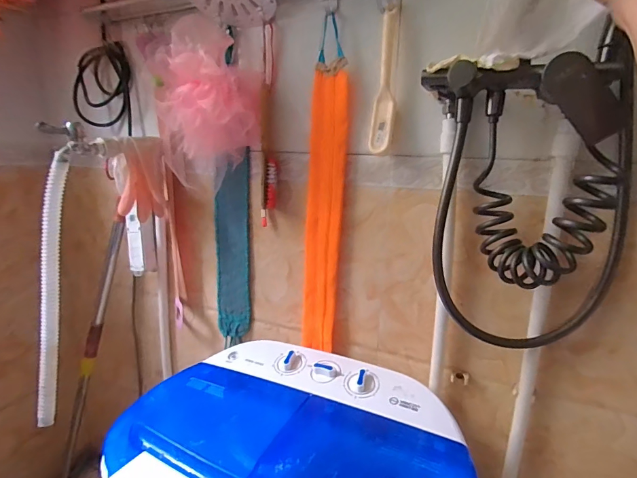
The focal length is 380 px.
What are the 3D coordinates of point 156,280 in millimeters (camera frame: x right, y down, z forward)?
(-375, 97, 877)

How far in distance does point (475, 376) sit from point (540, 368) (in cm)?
9.6

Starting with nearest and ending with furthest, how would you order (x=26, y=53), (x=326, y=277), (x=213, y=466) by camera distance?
(x=213, y=466) → (x=326, y=277) → (x=26, y=53)

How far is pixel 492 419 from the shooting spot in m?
0.622

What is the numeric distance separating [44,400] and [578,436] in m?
0.876

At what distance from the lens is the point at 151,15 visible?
744 millimetres

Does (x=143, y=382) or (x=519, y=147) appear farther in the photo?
(x=143, y=382)

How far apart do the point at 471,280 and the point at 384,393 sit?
22.1cm

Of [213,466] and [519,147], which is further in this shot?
[519,147]

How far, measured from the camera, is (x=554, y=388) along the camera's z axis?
0.571 metres

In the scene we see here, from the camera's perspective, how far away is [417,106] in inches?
22.43

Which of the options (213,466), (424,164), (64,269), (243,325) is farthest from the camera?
(64,269)

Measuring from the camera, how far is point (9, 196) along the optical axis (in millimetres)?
958

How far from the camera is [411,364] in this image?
0.657 meters

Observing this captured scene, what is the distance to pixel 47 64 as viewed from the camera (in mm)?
930

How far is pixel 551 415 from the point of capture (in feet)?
1.894

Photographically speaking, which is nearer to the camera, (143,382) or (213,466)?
(213,466)

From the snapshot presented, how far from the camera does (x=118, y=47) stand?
0.811m

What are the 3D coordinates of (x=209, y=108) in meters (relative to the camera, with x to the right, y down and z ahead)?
(-0.168, -0.200, 0.583)

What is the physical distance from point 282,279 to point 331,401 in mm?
259

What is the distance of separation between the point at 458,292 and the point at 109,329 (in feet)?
2.767

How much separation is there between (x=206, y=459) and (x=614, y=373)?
1.876ft

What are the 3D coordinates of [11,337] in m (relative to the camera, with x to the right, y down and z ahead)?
(-0.799, 0.256, 0.986)
